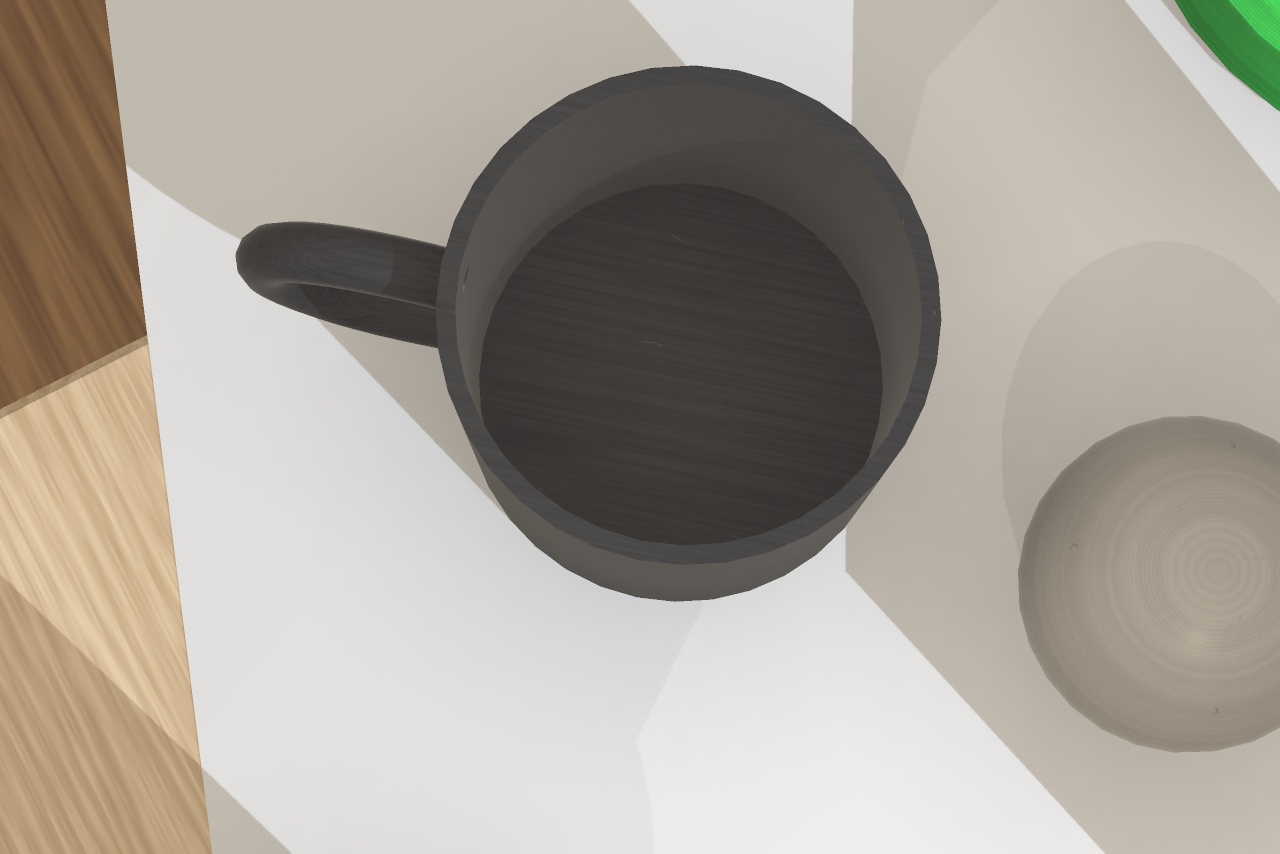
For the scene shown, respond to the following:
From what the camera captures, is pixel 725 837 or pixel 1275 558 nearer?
pixel 1275 558

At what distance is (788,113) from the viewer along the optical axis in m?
0.499

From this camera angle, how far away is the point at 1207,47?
0.580 meters

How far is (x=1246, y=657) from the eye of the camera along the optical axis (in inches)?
20.21

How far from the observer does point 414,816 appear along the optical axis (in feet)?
1.846

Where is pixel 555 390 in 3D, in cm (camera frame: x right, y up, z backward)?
(-1.5, 0.6, -56.8)

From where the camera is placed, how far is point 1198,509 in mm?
515

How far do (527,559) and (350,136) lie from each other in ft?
0.273

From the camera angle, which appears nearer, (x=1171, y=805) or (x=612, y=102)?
(x=612, y=102)

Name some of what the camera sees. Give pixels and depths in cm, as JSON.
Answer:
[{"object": "mug", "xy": [659, 324], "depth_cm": 56.9}]

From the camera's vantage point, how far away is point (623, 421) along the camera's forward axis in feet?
1.861

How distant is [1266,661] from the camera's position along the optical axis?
51.5 centimetres

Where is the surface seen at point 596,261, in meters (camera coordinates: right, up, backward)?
(-0.008, 0.030, -0.571)

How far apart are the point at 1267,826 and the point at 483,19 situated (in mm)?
201

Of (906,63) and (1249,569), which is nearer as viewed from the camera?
(1249,569)

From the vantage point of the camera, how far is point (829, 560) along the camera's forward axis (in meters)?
0.568

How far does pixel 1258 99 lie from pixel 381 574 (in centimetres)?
18.0

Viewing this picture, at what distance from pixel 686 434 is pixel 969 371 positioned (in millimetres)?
52
